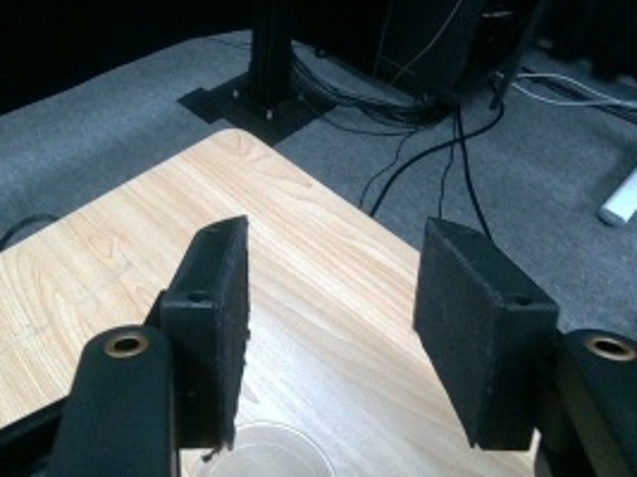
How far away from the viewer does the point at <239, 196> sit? It's 48.0 cm away.
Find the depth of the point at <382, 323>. That's 41.1 cm.
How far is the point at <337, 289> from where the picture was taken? It's 42.7 cm away.
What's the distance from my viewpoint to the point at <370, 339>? 40.0 cm, roughly.
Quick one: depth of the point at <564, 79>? The camera is 189.7 cm from the point at <564, 79>.
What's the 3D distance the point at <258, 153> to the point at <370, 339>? That's roughly 22.8 cm.
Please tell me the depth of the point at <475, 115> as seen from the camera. Roughly 171.7 cm from the viewpoint.
